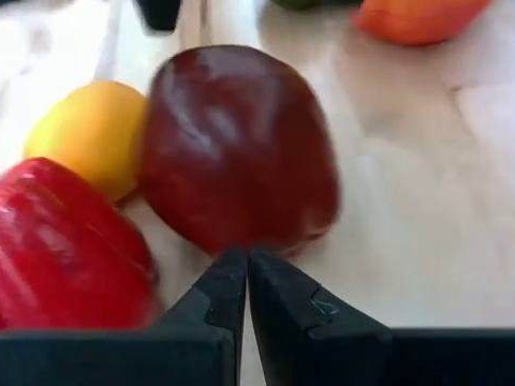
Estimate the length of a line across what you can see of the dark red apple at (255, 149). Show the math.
Actual size ≈ 6.7 cm
Edge pixels: (141, 153), (331, 147)
Size in the image = √((331 - 141)² + (153 - 147)²) = 190 px
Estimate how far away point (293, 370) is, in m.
0.06
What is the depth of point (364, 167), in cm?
16.6
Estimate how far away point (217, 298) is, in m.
0.07
